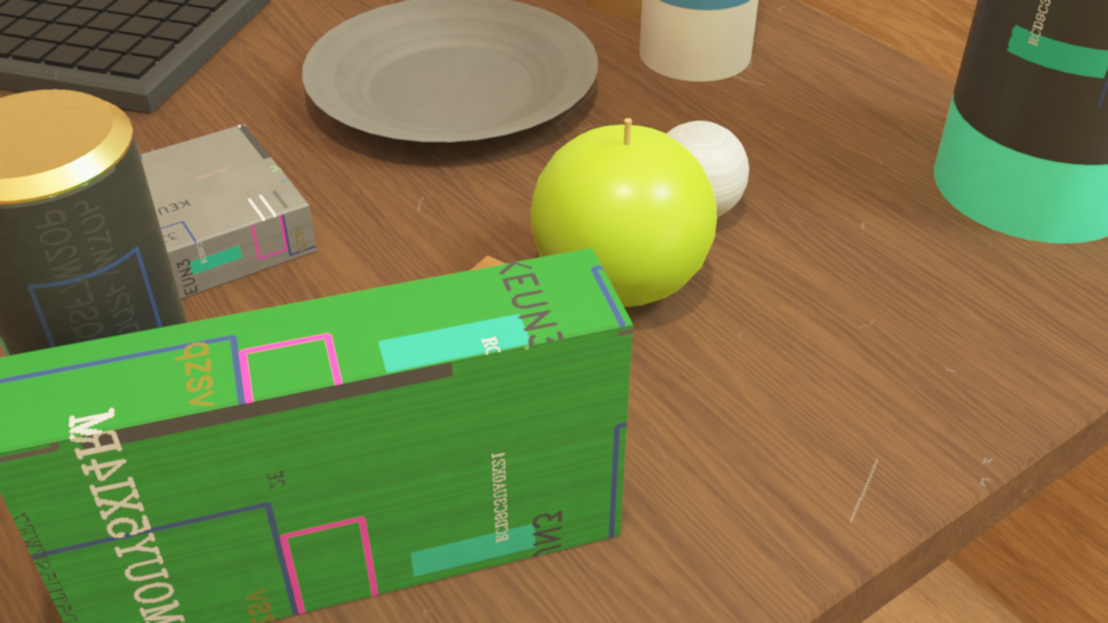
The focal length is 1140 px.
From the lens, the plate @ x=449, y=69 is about 597 millimeters away.
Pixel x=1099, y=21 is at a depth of 427 millimeters.
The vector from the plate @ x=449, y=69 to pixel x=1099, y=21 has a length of 310 millimeters.
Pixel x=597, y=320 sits 312 millimeters from the camera.
